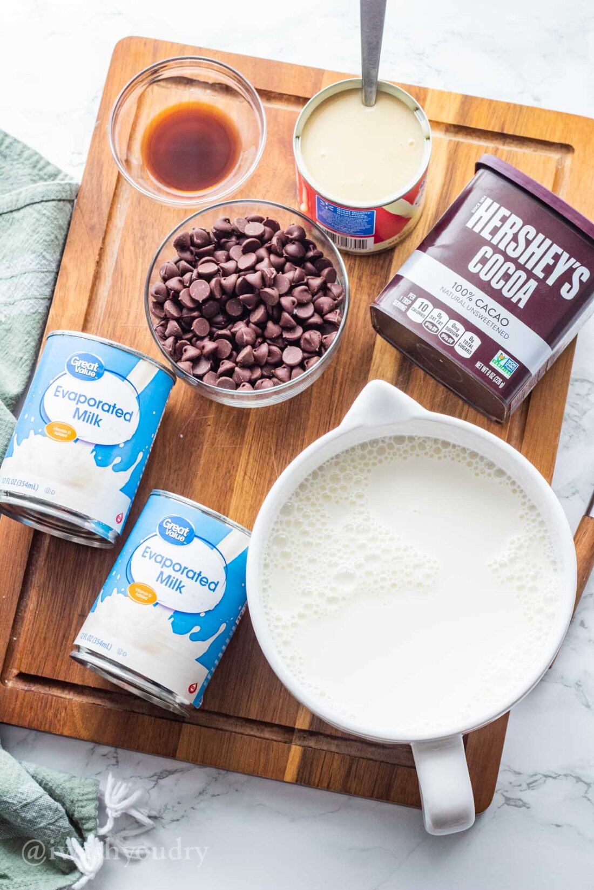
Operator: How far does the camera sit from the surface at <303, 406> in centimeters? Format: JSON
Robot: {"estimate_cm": 74.6}
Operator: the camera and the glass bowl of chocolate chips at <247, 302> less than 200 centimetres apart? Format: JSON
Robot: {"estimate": true}
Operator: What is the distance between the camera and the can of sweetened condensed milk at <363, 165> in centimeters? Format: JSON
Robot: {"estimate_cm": 71.1}
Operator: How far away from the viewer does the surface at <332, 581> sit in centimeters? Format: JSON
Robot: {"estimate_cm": 66.2}
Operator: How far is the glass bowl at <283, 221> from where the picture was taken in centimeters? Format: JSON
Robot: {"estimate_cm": 75.1}
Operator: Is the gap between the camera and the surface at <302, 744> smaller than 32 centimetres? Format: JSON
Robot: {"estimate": false}
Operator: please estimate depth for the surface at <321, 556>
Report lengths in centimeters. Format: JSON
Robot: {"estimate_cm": 66.6}
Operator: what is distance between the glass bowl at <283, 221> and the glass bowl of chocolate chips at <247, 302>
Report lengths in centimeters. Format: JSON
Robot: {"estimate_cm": 7.0}
